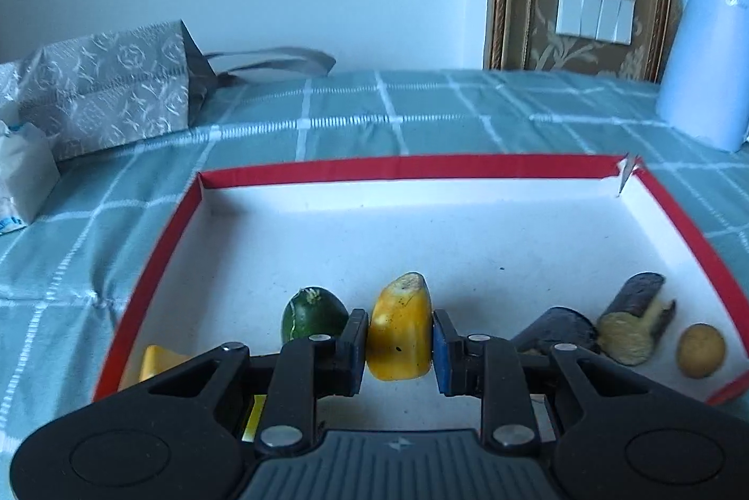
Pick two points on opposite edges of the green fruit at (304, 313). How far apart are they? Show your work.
Actual size: about 2.5 cm
Edge pixels: (282, 317), (345, 308)
Apparent size = sqrt((345 - 282)^2 + (317 - 308)^2) = 64 px
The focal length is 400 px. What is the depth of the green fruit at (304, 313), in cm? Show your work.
Distance from the camera = focal length * actual size / apparent size = 400 * 2.5 / 64 = 15.6 cm
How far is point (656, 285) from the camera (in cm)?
16.3
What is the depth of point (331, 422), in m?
0.148
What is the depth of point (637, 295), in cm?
16.2
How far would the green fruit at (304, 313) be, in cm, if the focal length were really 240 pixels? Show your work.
Distance from the camera = focal length * actual size / apparent size = 240 * 2.5 / 64 = 9.4 cm
